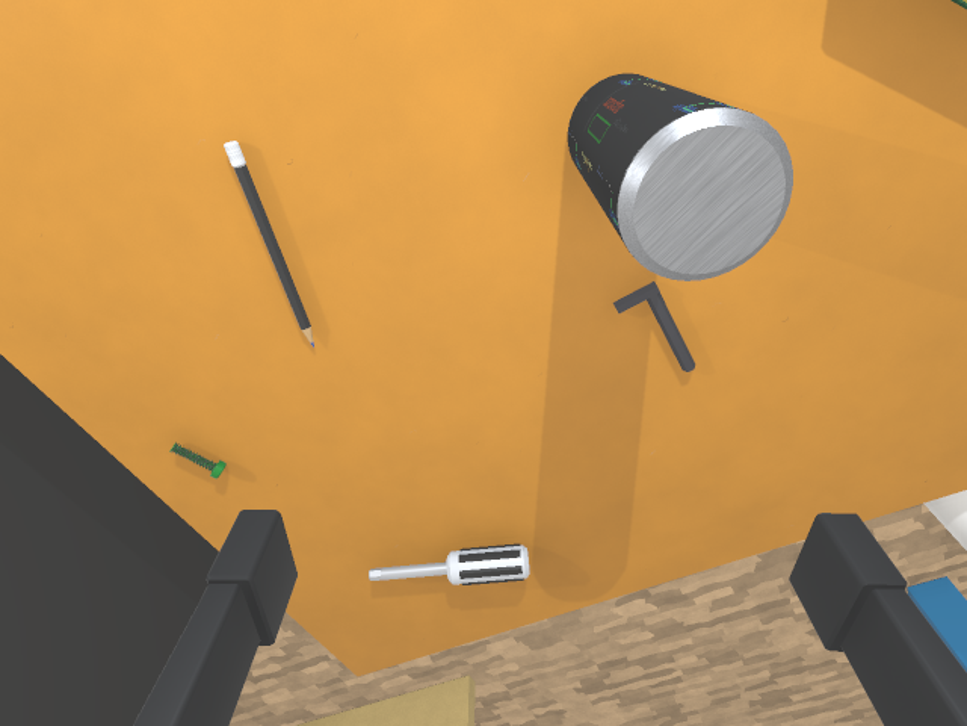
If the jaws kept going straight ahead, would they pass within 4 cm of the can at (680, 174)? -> No.
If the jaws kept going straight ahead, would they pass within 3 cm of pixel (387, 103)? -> No.
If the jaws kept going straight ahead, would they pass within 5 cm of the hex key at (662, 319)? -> No.
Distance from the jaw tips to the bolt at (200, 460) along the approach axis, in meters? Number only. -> 0.217
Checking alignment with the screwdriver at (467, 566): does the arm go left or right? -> left
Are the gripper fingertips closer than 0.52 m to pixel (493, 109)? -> Yes.
